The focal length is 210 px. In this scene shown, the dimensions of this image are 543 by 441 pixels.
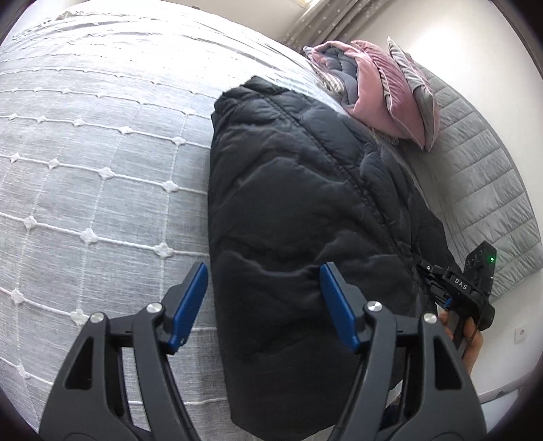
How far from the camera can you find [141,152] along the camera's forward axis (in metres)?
0.218

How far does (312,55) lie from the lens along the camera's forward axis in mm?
947

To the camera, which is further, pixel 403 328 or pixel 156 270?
pixel 156 270

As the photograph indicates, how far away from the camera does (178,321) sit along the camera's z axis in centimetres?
7.0

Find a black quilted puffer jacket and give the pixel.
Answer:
[305, 210]

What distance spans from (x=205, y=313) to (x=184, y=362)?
0.171 feet

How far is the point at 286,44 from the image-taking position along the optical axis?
63.63 inches

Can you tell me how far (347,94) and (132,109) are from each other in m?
0.904

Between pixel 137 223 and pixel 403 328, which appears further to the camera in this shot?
pixel 137 223

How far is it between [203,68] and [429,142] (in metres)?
1.070

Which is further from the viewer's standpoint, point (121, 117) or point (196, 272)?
point (121, 117)

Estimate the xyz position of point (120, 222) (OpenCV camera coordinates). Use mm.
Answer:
(-141, 5, 171)

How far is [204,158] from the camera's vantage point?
26.8 centimetres

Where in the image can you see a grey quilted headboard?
(481,176)

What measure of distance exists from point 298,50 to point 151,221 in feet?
7.677

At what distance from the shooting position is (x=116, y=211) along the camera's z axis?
0.566 ft

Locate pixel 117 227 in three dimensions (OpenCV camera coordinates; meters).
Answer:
(-0.142, 0.010, 0.167)

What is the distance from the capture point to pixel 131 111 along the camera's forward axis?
233 mm

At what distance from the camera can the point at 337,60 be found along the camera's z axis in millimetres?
821
